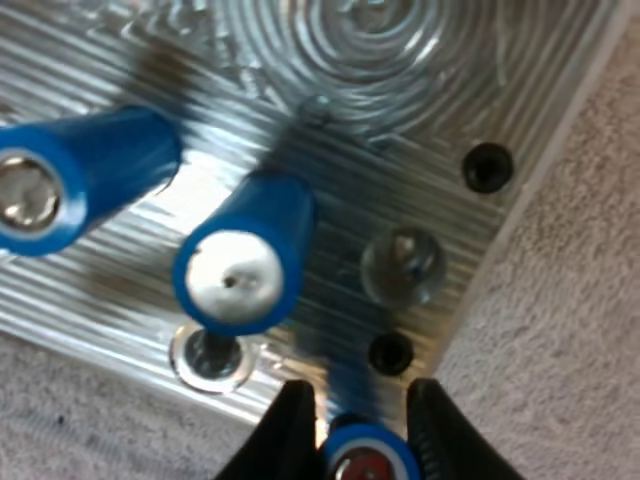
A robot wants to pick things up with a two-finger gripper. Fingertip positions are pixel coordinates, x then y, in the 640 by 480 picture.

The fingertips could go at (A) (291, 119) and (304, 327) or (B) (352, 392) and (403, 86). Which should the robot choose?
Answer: A

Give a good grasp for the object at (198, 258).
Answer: [[253, 345], [299, 105]]

